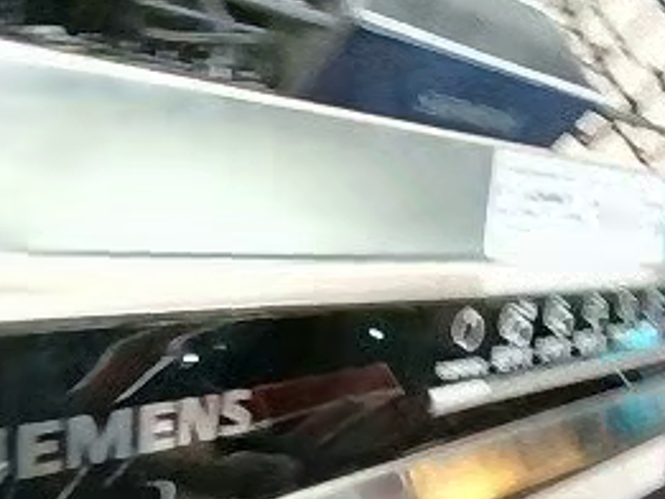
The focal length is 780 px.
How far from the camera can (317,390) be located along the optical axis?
0.397 feet

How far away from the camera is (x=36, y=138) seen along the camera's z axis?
0.105m

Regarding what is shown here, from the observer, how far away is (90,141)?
4.30 inches

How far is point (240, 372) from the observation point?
0.114 m

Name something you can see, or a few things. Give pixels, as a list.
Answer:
- control strip (128, 446)
